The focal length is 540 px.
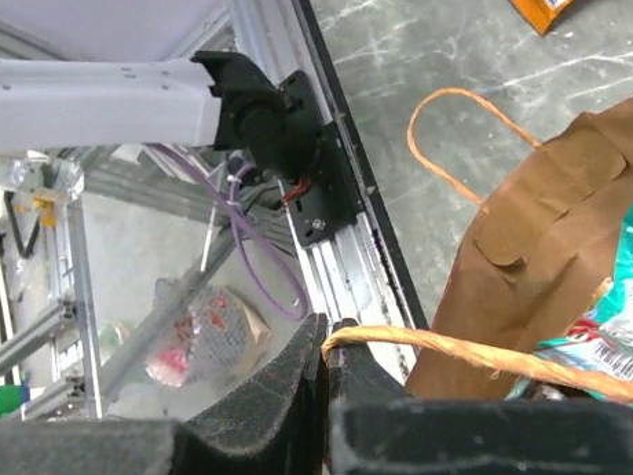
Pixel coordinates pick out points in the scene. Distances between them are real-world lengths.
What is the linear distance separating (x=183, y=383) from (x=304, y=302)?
0.240 meters

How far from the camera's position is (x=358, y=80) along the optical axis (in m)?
0.575

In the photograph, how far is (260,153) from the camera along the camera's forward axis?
516 millimetres

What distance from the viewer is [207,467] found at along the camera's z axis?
0.130ft

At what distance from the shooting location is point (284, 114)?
500mm

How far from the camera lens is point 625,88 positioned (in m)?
0.403

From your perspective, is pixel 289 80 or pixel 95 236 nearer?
pixel 289 80

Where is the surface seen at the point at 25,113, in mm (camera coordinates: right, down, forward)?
(-190, -81, 368)

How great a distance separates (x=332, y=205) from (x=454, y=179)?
0.132 m

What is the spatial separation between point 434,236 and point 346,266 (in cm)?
9.7

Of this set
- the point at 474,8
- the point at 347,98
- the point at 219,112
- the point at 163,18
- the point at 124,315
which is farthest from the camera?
the point at 124,315

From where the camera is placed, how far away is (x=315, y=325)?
0.140 metres

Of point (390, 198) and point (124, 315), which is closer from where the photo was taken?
point (390, 198)

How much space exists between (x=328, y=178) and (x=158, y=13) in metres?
0.373

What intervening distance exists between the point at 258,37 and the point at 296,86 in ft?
0.381

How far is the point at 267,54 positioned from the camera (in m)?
0.669

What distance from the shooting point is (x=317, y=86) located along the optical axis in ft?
1.996

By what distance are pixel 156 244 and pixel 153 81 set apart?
435 millimetres

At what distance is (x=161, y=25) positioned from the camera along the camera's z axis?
2.508ft

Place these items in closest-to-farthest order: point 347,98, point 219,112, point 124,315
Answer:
1. point 219,112
2. point 347,98
3. point 124,315

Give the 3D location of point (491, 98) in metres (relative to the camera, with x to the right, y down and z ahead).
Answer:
(0.156, -0.123, 0.474)

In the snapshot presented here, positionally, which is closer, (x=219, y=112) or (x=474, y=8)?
(x=219, y=112)

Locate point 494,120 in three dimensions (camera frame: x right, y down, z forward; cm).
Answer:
(15.6, -10.2, 46.7)
